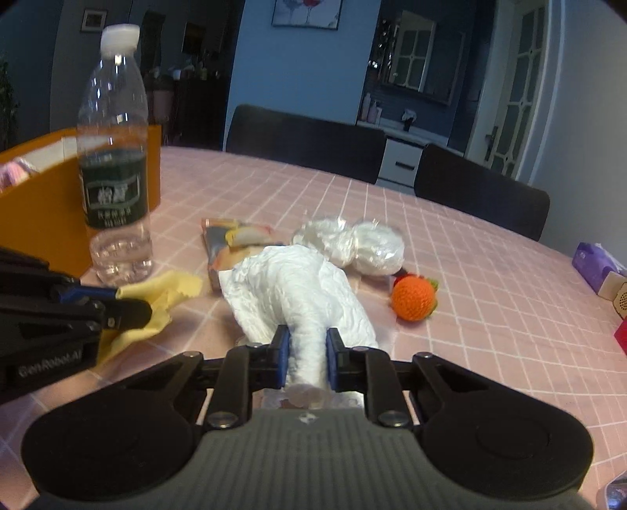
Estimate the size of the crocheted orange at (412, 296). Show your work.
Real size: about 4.5 cm
Edges: (404, 320), (421, 275)
Size in pixels = sqrt((421 - 404)^2 + (320 - 275)^2) = 48 px
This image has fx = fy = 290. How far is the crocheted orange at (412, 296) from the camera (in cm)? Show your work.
Distance from the camera = focal length * real size / size in pixels = 290 * 4.5 / 48 = 27.2 cm
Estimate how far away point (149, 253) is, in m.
0.248
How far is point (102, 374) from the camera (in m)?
0.158
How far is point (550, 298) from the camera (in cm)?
36.5
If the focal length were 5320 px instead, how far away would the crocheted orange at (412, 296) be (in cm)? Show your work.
Distance from the camera = focal length * real size / size in pixels = 5320 * 4.5 / 48 = 498.8 cm
